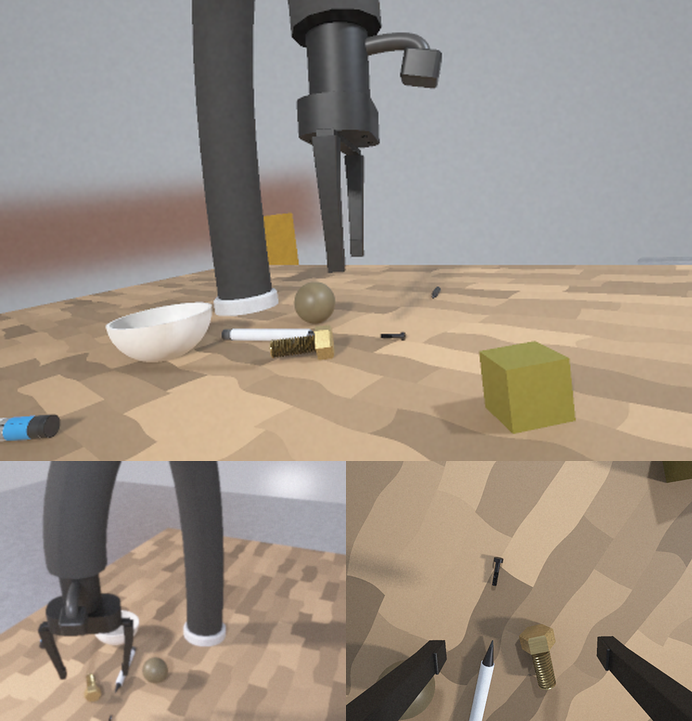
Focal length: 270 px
Q1. Distance from camera to the bolt at 539,648: does it exceed 10 cm? Yes or no?
A1. Yes

Q2. Which one is closer to the lens, the marker at 483,685 or point 483,495, in this image?
A2. Point 483,495

Q3. Please report how much more distance separates the camera from point 465,652 than from point 679,470. Roughly is fine.
A3. 6 cm

